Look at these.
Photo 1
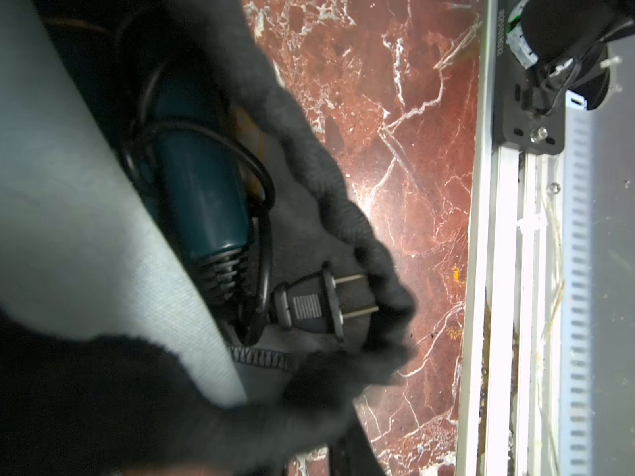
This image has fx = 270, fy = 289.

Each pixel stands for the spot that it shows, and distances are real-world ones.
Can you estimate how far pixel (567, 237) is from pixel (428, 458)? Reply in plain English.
Around 22.5 centimeters, point to point.
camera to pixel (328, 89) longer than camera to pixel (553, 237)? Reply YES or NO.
NO.
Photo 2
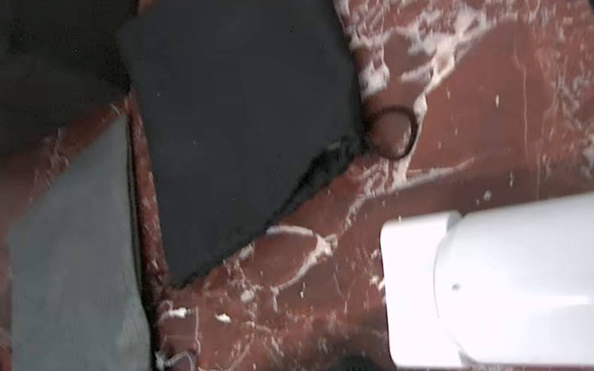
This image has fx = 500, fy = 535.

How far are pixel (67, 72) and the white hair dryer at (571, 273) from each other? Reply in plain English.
Around 46.4 centimeters, point to point.
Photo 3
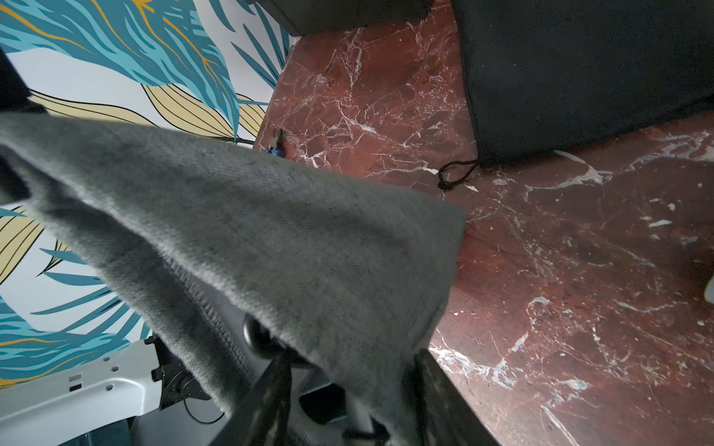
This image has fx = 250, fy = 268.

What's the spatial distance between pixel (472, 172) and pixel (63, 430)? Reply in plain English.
It comes to 48.3 centimeters.
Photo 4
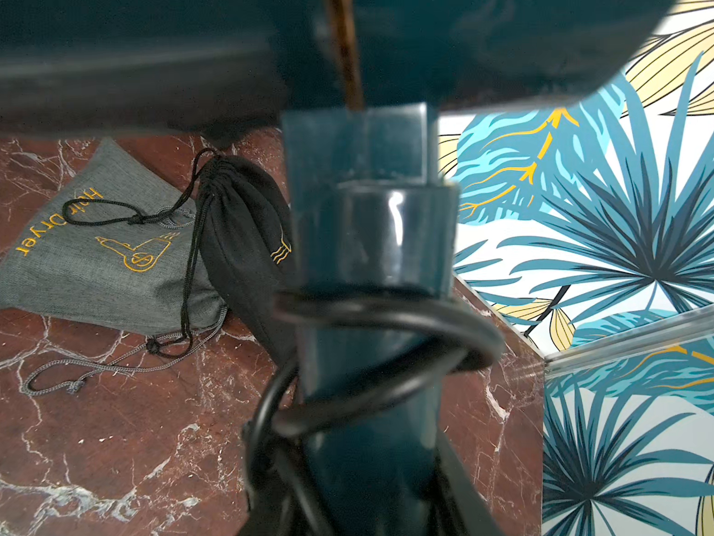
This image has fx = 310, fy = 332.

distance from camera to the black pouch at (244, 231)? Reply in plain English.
Maybe 31.5 centimeters.
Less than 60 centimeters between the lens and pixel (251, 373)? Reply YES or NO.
YES.
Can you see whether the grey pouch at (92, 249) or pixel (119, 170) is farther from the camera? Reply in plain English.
Pixel (119, 170) is deeper.
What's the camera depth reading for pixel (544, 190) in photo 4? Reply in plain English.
Roughly 54.4 centimeters from the viewpoint.
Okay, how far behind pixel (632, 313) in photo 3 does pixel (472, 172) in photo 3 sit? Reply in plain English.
8.8 centimeters farther.
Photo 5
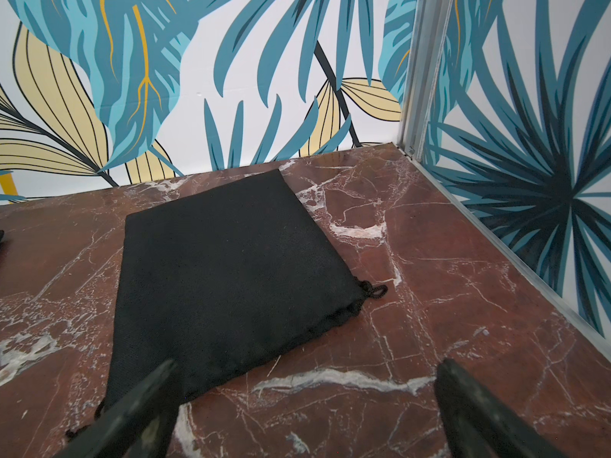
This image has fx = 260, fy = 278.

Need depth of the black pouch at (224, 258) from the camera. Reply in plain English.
I'd say 26.9 centimeters.
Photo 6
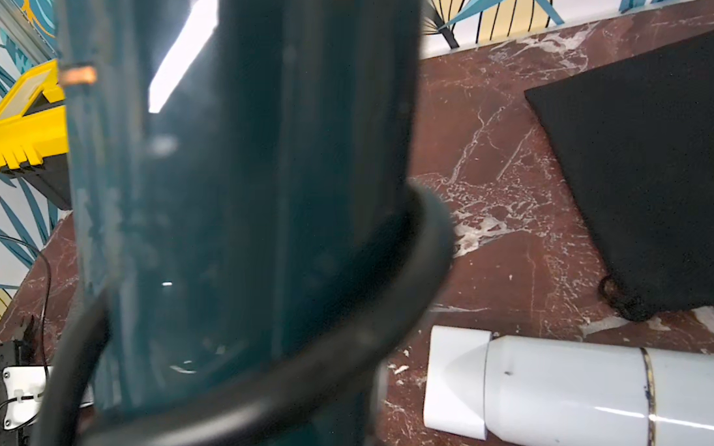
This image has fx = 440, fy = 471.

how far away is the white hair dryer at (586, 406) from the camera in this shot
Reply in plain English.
Maybe 28.9 centimeters.
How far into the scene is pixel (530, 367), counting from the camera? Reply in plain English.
Approximately 30.5 centimeters.
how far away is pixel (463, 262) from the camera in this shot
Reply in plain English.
Around 43.4 centimeters.
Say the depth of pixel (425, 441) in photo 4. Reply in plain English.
About 6.5 centimeters from the camera.
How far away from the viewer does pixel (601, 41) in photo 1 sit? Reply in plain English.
I'd estimate 21.4 centimeters.
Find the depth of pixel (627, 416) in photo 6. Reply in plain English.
It's roughly 28.2 centimeters from the lens.
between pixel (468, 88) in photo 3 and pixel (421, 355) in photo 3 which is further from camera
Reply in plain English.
I'd go with pixel (468, 88) in photo 3.
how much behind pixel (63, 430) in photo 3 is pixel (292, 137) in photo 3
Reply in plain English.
25.0 centimeters behind.
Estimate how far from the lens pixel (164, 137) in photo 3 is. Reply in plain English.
Looks like 7.9 centimeters.
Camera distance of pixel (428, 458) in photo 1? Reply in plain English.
21.3 centimeters, roughly.
